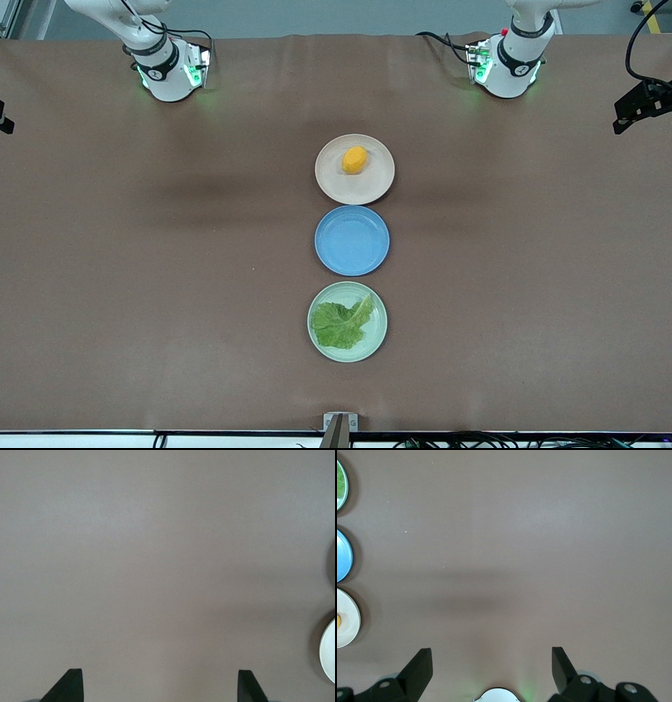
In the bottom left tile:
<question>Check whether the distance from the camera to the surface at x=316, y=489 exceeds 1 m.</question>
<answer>No</answer>
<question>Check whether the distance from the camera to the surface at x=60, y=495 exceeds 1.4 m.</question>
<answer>No</answer>
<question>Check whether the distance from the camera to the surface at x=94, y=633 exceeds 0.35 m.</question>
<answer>Yes</answer>
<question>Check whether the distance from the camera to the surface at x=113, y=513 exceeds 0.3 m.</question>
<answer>Yes</answer>
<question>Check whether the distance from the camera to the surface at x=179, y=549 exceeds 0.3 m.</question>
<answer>Yes</answer>
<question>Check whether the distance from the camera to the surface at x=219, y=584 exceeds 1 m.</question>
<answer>No</answer>
